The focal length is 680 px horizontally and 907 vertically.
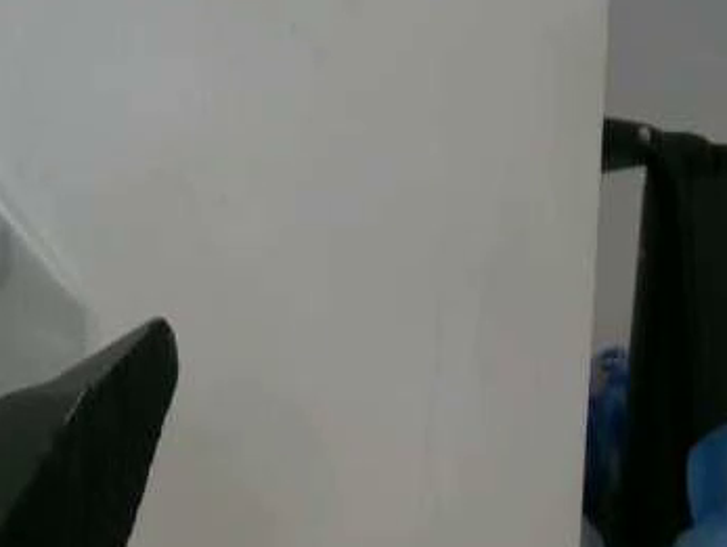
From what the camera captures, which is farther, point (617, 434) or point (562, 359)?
point (617, 434)

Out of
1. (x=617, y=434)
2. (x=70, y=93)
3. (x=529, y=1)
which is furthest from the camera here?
(x=617, y=434)

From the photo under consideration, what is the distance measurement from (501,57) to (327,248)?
0.158m

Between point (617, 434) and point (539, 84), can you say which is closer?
point (539, 84)

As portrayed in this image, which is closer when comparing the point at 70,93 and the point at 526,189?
the point at 70,93

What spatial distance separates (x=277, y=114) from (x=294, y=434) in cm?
16.1

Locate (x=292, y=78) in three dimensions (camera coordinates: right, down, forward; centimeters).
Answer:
(-4.6, -9.5, 45.8)

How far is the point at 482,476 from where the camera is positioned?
0.488 meters

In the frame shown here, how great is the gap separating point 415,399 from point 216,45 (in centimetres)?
22.1

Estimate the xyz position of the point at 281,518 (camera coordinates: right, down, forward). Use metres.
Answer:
(-0.056, 0.126, 0.464)

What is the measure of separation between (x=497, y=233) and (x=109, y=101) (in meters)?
0.266

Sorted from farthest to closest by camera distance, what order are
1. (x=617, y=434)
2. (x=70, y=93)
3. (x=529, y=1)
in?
1. (x=617, y=434)
2. (x=529, y=1)
3. (x=70, y=93)

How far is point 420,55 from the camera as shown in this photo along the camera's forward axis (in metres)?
0.472

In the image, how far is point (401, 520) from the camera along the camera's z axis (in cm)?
47.8

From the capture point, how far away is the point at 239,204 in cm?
45.4

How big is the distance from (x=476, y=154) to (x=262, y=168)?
148 millimetres

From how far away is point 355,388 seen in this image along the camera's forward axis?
18.51 inches

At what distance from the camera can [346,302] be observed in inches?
18.43

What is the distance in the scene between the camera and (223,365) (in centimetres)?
45.5

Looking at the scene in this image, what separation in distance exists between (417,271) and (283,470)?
13.8 centimetres

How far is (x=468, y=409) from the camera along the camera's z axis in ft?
1.591

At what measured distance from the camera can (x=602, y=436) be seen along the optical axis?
58.34 inches

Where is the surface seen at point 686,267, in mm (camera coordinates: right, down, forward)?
(524, -8, 1085)
